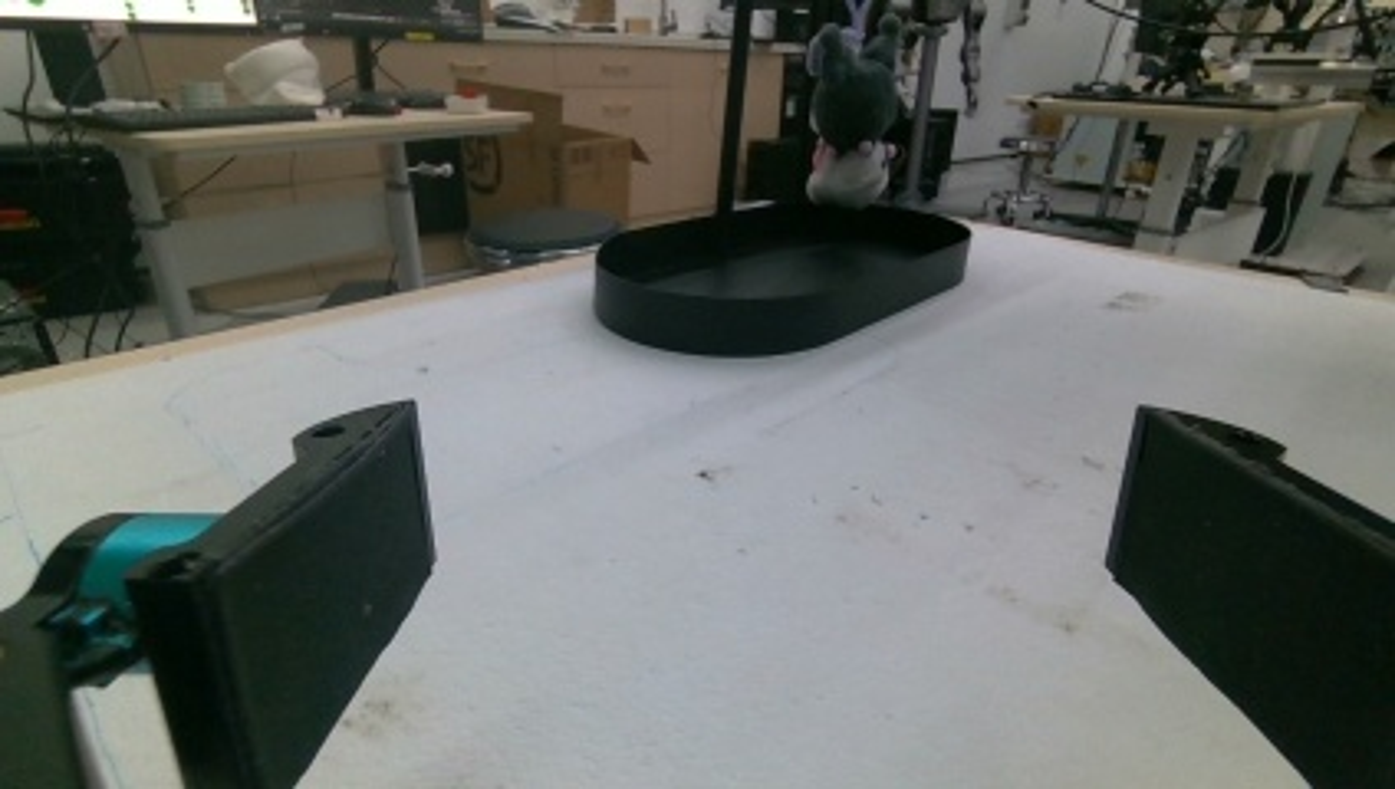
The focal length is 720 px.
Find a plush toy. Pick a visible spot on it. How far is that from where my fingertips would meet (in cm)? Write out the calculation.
Where the fingertips would meet: at (758, 441), depth: about 11.4 cm
Plush toy: at (853, 93), depth: about 48.4 cm
Ahead = object depth - fingertip depth = 48.4 - 11.4 = 37.0 cm
Right of the fingertips: about 9.6 cm
Down from the fingertips: about -21.2 cm
Total distance = sqrt(ahead^2 + right^2 + down^2) = sqrt(37.0^2 + 9.6^2 + (-21.2)^2) = 43.7 cm
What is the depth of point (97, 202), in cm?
200.3
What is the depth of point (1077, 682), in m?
0.173
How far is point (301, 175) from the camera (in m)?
1.909
